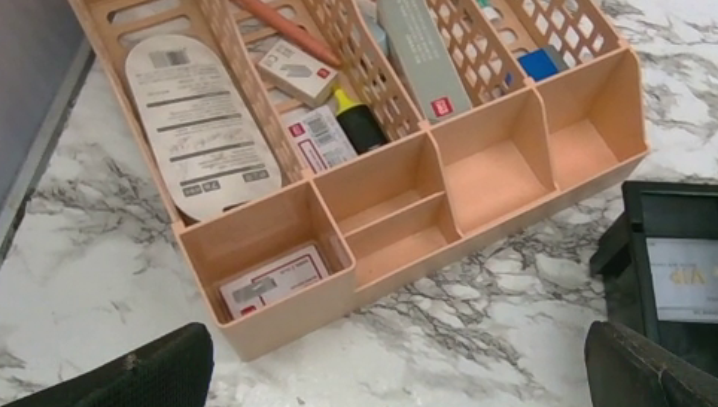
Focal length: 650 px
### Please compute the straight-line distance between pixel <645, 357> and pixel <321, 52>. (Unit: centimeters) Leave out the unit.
44.1

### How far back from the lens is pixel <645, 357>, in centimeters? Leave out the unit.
10.9

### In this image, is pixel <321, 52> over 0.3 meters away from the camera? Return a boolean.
True

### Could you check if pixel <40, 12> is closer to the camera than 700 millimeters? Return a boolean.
True

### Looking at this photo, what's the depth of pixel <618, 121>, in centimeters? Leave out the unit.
47.9

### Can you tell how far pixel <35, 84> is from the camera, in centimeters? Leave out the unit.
53.4

